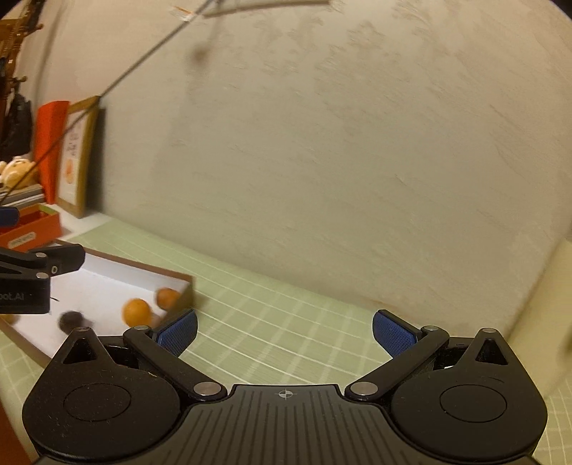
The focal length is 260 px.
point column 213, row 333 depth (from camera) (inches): 13
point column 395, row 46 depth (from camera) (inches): 11
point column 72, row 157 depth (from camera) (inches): 23
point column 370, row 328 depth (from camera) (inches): 15
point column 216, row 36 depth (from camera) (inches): 15
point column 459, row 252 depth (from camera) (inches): 14
